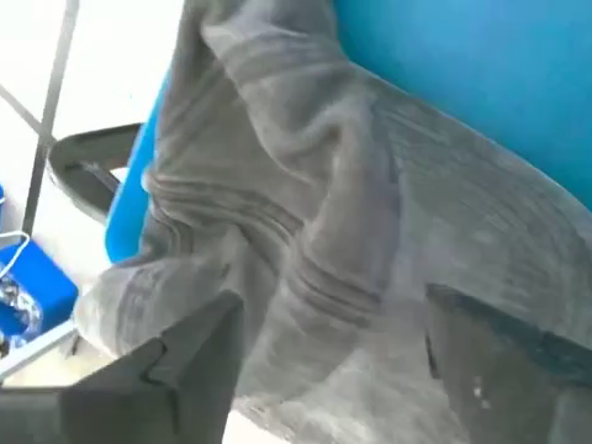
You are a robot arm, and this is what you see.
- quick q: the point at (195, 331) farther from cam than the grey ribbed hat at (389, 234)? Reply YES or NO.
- NO
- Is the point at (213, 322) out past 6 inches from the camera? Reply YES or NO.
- NO
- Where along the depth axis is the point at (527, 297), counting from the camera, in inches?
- 4.9 inches from the camera.
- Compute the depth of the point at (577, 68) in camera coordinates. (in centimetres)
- 14.1 centimetres.
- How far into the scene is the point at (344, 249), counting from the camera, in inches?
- Around 4.9 inches.
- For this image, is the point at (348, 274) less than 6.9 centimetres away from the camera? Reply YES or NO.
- NO
